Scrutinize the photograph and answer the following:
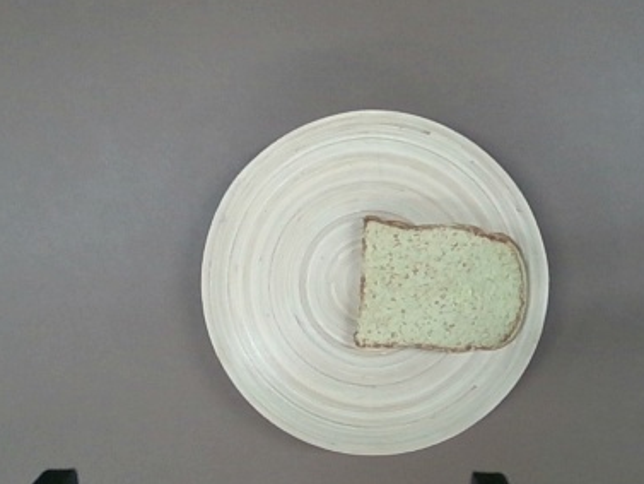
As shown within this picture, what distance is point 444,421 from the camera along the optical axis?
0.589 metres

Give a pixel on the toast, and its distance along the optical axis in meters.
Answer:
(441, 288), 0.574 meters

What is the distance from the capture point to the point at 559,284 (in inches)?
24.12

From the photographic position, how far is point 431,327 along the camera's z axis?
0.576 metres

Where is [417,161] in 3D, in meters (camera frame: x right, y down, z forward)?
(0.083, -0.070, 0.582)

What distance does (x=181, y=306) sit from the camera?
632 mm

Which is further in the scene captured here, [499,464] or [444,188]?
[499,464]

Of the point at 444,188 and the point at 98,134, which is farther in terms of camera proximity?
the point at 98,134

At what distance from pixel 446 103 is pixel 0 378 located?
0.503m

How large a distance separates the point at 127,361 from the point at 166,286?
0.083 m

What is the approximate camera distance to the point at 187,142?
24.57 inches

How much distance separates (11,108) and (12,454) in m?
0.337

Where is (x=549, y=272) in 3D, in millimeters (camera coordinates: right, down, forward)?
(210, 29, 613)

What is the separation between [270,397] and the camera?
598 mm

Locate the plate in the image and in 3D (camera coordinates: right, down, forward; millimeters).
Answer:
(277, 339), at (-41, 89, 602)

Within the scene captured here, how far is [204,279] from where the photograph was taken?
1.919ft

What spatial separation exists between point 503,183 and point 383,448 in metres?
0.257

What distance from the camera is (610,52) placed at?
1.966ft
